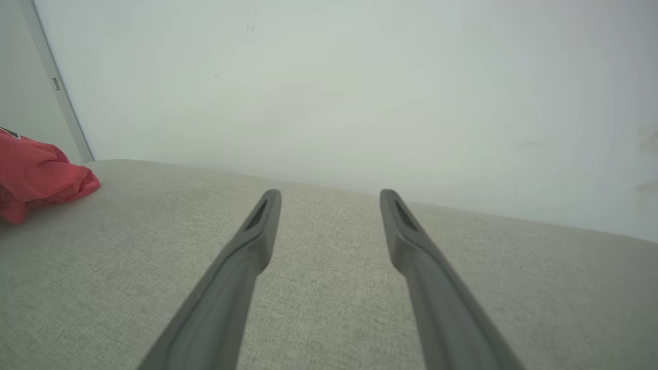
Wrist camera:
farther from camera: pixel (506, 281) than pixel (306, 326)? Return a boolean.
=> True
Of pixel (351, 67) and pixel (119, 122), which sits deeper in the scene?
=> pixel (119, 122)
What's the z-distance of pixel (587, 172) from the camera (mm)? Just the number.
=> 419
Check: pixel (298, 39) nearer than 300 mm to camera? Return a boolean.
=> False
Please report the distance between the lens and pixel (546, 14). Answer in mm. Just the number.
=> 353
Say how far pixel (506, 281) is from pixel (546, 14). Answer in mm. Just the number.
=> 397
